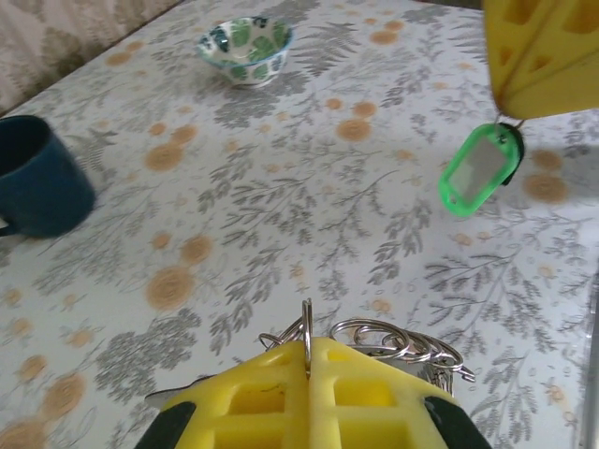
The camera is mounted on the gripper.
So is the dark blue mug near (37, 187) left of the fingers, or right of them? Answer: Left.
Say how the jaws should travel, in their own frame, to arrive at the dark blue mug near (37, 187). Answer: 23.1 centimeters to the left, 3.5 centimeters down, 22.4 centimeters forward.
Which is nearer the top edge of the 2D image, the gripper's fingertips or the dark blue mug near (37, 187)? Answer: The dark blue mug near (37, 187).
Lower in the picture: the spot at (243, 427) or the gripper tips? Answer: The spot at (243, 427).
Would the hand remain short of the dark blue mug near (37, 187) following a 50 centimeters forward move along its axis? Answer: no
